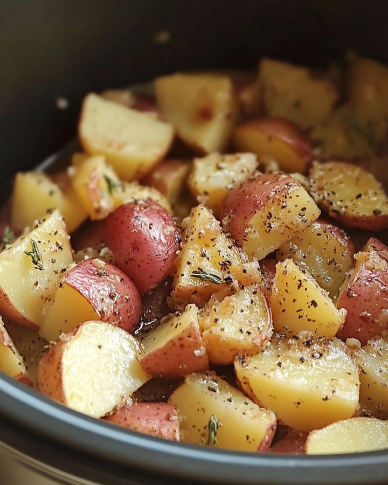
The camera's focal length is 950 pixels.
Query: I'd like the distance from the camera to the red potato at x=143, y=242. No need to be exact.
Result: 41 cm
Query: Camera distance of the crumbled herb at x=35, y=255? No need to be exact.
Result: 41 cm
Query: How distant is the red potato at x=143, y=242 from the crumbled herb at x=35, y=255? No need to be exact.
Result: 5 cm
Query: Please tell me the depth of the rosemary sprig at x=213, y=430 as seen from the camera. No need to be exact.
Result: 37 cm
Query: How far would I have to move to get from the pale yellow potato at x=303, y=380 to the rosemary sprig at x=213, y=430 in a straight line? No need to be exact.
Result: 4 cm
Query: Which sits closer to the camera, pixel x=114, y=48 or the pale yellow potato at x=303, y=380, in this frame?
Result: the pale yellow potato at x=303, y=380
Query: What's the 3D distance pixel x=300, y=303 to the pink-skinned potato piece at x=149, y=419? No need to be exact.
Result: 8 cm
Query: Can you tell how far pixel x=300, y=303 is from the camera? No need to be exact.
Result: 39 cm
